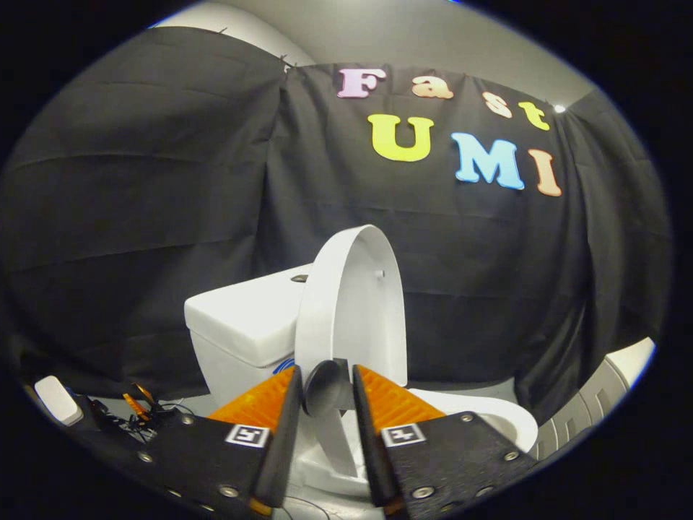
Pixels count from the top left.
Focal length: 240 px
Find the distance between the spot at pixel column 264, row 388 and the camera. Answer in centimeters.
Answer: About 11 centimeters.
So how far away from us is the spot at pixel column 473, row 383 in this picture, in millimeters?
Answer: 970 millimeters or so.
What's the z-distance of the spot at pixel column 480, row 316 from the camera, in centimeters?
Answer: That's 92 centimeters.
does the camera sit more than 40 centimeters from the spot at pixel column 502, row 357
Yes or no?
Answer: yes
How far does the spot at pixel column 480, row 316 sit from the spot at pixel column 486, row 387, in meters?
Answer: It's about 0.50 meters.
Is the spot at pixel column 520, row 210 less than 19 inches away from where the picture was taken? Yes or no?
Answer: no
